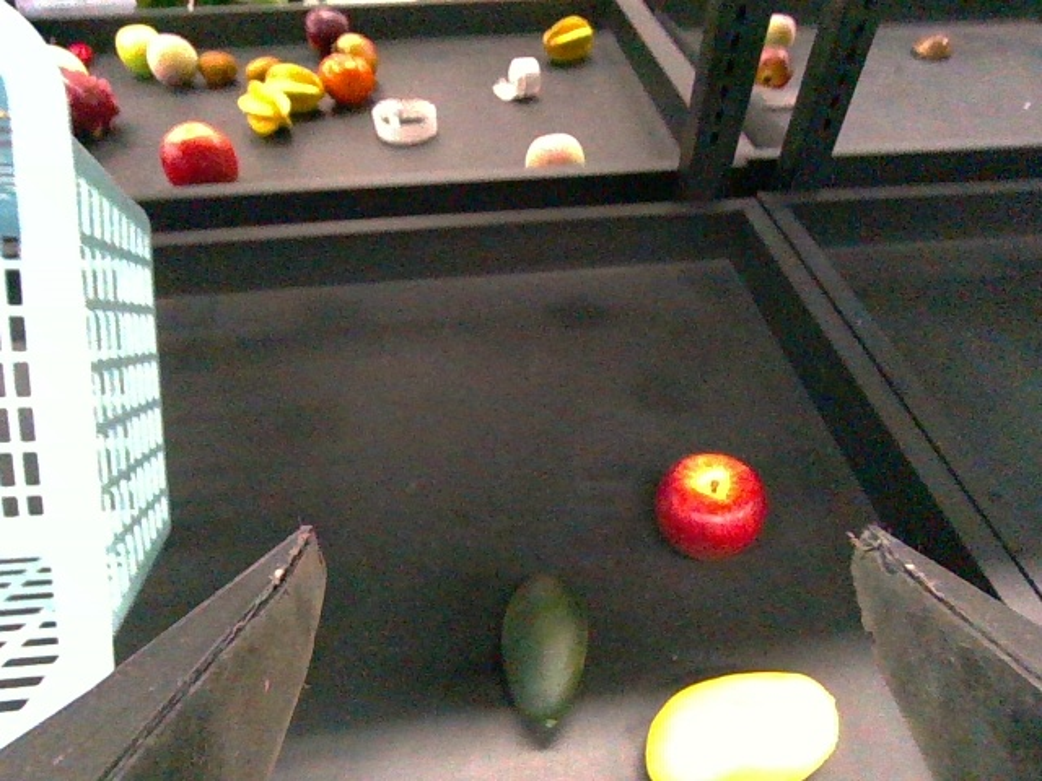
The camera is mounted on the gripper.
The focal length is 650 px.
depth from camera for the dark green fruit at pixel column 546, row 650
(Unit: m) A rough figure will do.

Roughly 0.41 m

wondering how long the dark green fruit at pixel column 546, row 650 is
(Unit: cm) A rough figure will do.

Roughly 10 cm

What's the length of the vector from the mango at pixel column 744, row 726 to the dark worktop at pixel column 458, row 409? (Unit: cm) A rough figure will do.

Roughly 35 cm

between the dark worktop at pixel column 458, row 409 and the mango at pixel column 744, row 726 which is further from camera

The dark worktop

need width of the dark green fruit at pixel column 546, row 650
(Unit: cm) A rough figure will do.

Roughly 6 cm

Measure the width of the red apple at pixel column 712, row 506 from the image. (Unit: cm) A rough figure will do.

Roughly 8 cm

